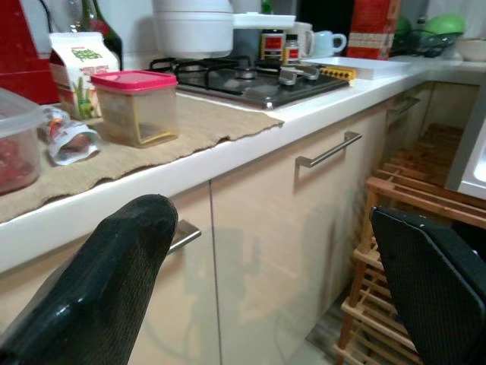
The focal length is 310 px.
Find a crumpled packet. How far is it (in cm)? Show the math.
Position in the image: (67, 136)
Endpoints: (48, 137), (96, 133)
Size in pixels = √((96 − 48)² + (137 − 133)²) = 48 px
Actual size ≈ 4.3 cm
Depth = focal length × actual size ÷ size in pixels = 310 × 4.3 ÷ 48 = 27.8 cm
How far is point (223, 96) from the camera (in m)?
0.53
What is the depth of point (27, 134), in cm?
22.7
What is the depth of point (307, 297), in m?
0.80
